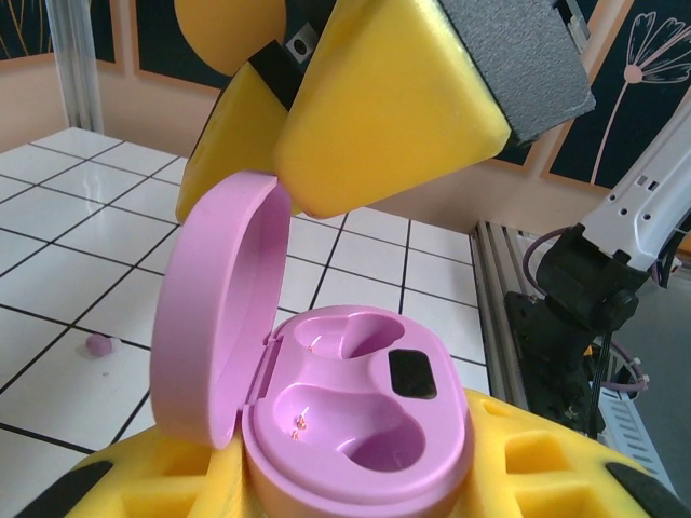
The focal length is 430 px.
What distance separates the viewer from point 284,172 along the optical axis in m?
0.075

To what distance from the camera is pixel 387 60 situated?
0.067 metres

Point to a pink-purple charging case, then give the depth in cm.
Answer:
[357,421], 7.1 cm

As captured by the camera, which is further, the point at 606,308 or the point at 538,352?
the point at 538,352

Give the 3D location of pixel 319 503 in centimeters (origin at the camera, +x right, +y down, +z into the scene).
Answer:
(-0.3, 3.3, 5.7)

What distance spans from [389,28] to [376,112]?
12 mm

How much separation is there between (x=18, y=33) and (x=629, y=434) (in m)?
0.920

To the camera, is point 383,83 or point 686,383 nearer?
point 383,83

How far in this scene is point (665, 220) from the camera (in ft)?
1.200

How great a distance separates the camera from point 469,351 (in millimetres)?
469

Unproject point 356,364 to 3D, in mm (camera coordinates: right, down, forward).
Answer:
(2, 19, 79)

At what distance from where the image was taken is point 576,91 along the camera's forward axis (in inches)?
3.41

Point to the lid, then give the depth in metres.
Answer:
(221,313), 0.056 metres

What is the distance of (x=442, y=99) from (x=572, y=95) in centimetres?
3.5

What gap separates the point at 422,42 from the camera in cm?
6.6

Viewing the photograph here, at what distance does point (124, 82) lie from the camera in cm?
72.6

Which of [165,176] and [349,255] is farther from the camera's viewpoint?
[165,176]

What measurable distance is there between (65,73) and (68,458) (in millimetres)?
661

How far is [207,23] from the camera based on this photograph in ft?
2.155
